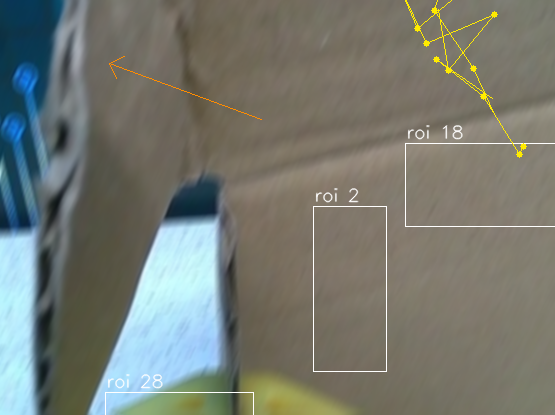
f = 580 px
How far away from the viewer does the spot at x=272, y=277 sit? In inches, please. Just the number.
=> 4.2
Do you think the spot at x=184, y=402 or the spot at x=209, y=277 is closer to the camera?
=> spot at x=184, y=402
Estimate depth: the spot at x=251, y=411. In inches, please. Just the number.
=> 3.0
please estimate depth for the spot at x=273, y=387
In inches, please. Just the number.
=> 3.3
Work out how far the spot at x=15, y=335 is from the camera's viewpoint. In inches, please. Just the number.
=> 13.9
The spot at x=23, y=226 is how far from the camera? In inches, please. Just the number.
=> 19.2
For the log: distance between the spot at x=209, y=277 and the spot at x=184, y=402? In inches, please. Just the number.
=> 12.8
